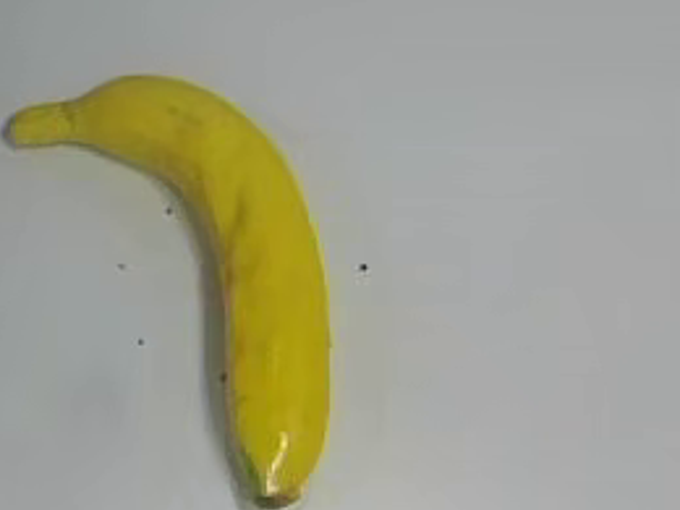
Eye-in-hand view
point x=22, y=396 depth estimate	44 centimetres
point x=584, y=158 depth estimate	50 centimetres
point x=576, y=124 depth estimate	51 centimetres
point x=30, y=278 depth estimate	47 centimetres
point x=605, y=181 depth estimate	50 centimetres
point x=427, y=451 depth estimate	44 centimetres
